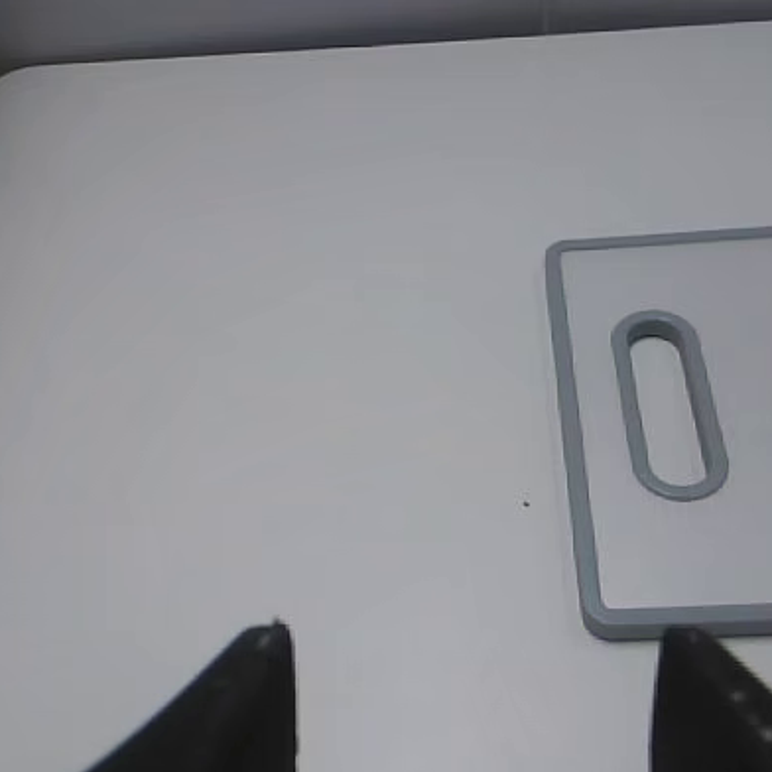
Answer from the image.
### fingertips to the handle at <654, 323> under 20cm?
no

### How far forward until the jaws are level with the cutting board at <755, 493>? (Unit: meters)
0.267m

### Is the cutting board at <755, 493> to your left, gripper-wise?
no

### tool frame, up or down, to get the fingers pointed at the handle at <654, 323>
down

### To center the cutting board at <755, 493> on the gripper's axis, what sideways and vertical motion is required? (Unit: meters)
0.119m to the right / 0.087m down

